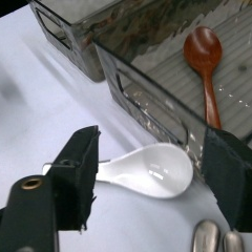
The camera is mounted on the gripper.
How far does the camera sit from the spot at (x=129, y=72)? 17.4 centimeters
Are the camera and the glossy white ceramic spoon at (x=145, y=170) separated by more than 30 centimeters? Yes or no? no
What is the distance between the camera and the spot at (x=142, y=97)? 18.2 centimeters
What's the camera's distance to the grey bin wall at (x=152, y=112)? 18.5 centimeters
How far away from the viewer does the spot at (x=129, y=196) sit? 18.7 centimeters
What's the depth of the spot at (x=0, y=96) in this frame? 29.7 centimeters
